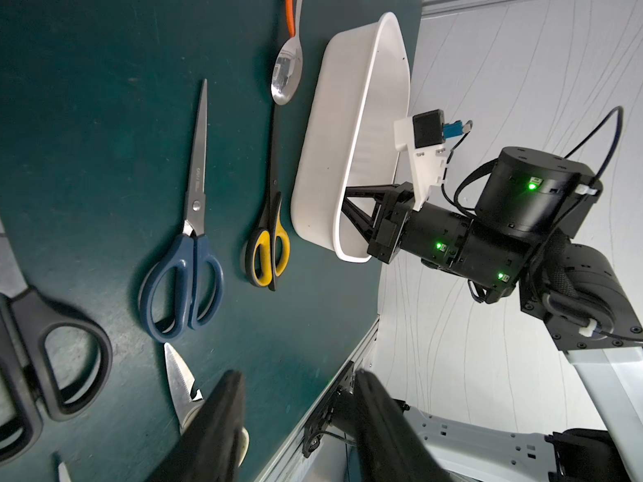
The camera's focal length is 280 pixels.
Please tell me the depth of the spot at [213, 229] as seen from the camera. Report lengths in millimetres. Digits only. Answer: 208
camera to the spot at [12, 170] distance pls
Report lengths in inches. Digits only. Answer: 4
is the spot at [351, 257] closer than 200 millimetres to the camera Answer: no
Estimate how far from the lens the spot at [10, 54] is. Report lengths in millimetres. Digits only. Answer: 98
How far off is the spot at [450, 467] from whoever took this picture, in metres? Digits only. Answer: 0.42
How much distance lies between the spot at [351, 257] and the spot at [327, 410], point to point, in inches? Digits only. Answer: 14
